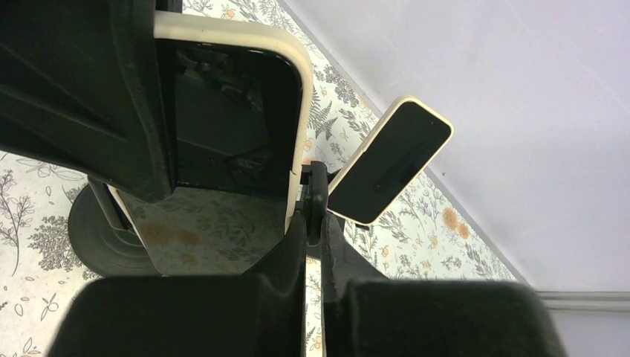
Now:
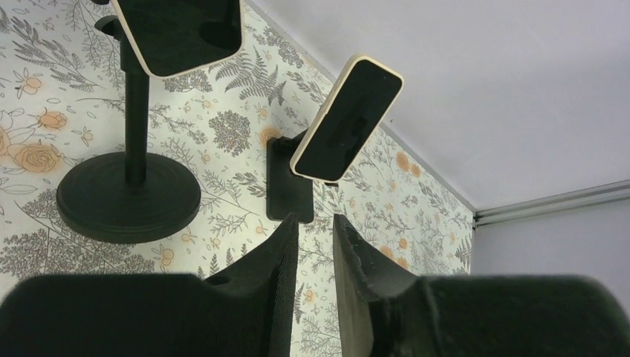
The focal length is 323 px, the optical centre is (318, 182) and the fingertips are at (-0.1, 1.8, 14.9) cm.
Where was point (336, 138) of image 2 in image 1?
[374, 179]
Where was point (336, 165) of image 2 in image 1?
[371, 207]
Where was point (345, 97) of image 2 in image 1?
[388, 138]
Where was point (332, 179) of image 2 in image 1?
[364, 221]
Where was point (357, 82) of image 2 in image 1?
[402, 123]
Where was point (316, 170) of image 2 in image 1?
[348, 209]
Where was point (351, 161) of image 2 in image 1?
[388, 205]
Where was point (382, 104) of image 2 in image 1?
[428, 150]
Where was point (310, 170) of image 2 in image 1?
[341, 207]
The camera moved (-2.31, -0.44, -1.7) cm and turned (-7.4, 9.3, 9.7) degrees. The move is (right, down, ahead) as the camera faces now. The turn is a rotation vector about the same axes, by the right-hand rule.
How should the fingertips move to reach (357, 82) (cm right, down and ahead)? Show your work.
Match in image 1: (402, 123)
Lens distortion: small
Without the rotation = (402, 123) rotated by (7.4, -9.3, -9.7) degrees = (335, 72)
Parallax in x = 335 − 357 = -22 px
Pixels from centre = 335 − 318 = 17 px
Depth = (focal length × move right − pixels from centre × move ahead) ÷ parallax = (323 × (-2.31) − 17 × (-1.7)) ÷ (-22) = (-746.13 − (-28.9)) ÷ (-22) = -717.23 ÷ (-22) = 32.6 cm
Right of the camera = (x − centre x) × depth ÷ focal length = (357 − 318) × 32.6 ÷ 323 = 3.9 cm
Down from the camera = (y − centre y) × depth ÷ focal length = (82 − 182) × 32.6 ÷ 323 = -10.1 cm
Offset = (right, down, depth) − fingertips = (3.9, -10.1, 32.6) − (-0.1, 1.8, 14.9) = (4.0, -11.9, 17.7) cm
Would closing now pinch that exact spot? no
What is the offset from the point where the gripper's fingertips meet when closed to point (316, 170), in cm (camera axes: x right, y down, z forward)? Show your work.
Match in image 1: (348, 209)
Lens distortion: small
Without the rotation = (348, 209) rotated by (7.4, -9.3, -9.7) degrees = (296, 166)
Parallax in x = 296 − 316 = -20 px
Pixels from centre = 296 − 318 = -22 px
Depth = (focal length × move right − pixels from centre × move ahead) ÷ parallax = (323 × (-2.31) − (-22) × (-1.7)) ÷ (-20) = (-746.13 − 37.4) ÷ (-20) = -783.53 ÷ (-20) = 39.2 cm
Right of the camera ≈ -0.1 cm
Down from the camera ≈ -1.4 cm
Offset = (right, down, depth) − fingertips = (-0.1, -1.4, 39.2) − (-0.1, 1.8, 14.9) = (0.0, -3.2, 24.3) cm
Would closing now pinch that exact spot? no
